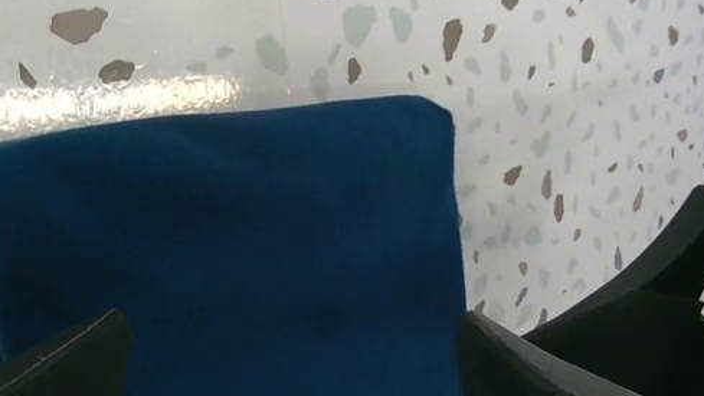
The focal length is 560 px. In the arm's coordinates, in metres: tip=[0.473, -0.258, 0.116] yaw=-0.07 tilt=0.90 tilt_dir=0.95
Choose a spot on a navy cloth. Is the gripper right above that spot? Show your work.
Navy cloth: pixel (274, 251)
Going straight down, the gripper lands at: (187, 275)
Offset right in the image ≈ 0.037 m
Offset up in the image ≈ 0.007 m
Image right, in the arm's axes = (cos(yaw), sin(yaw)) = (cos(-0.07), sin(-0.07)) = (0.998, -0.070)
Image up, in the arm's axes = (-sin(yaw), cos(yaw)) = (0.070, 0.998)
Move = offset right × image right + offset up × image up = 0.037 × (0.998, -0.070) + 0.007 × (0.070, 0.998) = (0.037, 0.004) m
New position = tip + move = (0.473, -0.258) + (0.037, 0.004) = (0.510, -0.254) m
Length of the move = √(0.037² + 0.004²) = 0.037 m
Lined up (within 0.02 m)? 0.037 ≥ 0.02, so no
